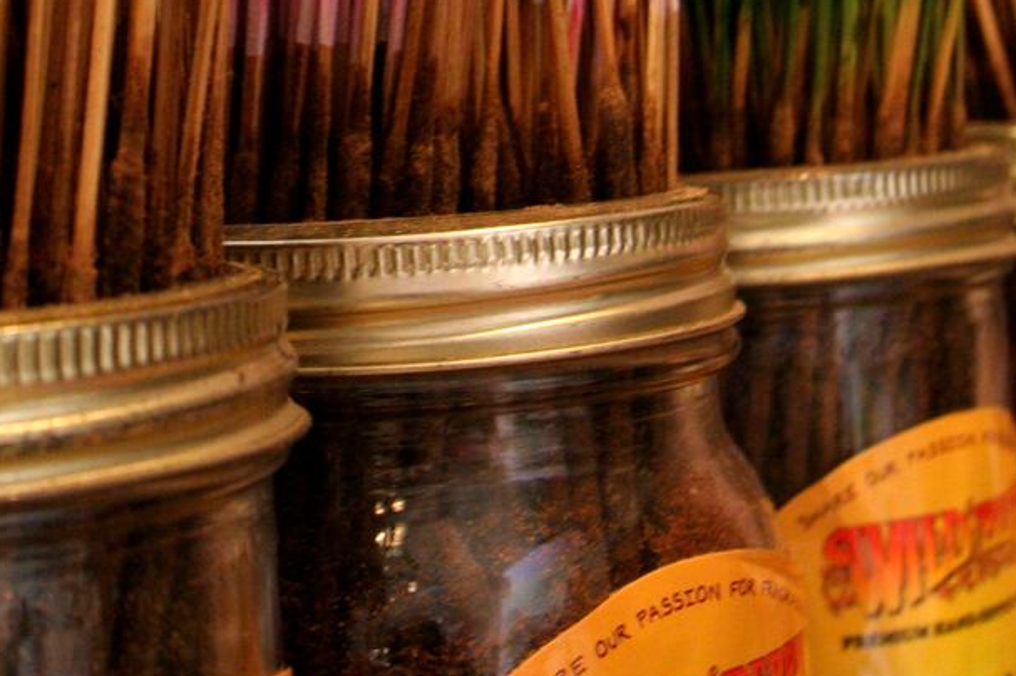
1. How much is the distance from the gold screw-top lid at [497, 285] to the spot at pixel [499, 318]?
Roughly 0.005 m in a straight line.
2. How much is the distance from the spot at pixel [504, 64] to the spot at pixel [245, 338]?
Roughly 0.093 m in a straight line.
3. What is the depth value of the gold screw-top lid at [497, 285]?
0.532 m from the camera.
4. depth from camera for the spot at pixel [499, 318]
Somewhere near 0.531 m.
5. Where along the depth axis is the spot at pixel [504, 64], counting from the camera?
I'd say 0.572 m.
6. Which is closer: the spot at pixel [245, 338], the spot at pixel [784, 116]?
Going with the spot at pixel [245, 338].
